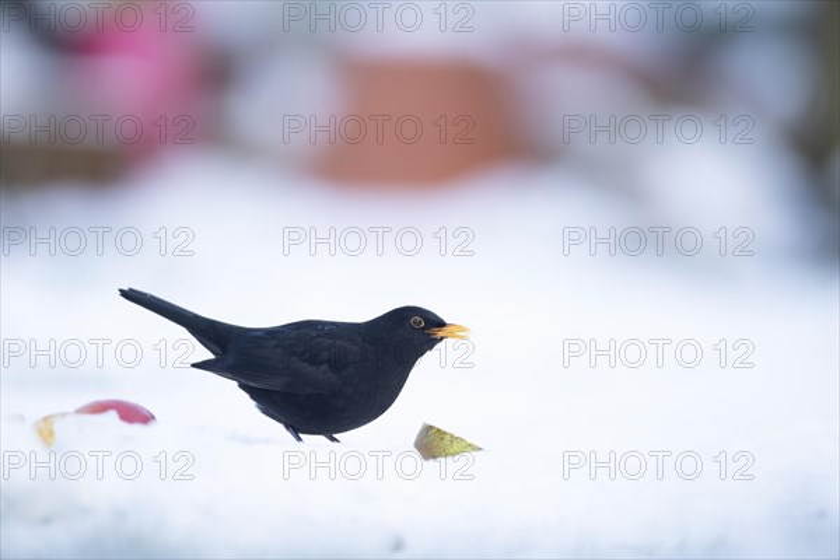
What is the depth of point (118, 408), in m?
9.724
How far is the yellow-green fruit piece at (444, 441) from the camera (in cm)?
971.7
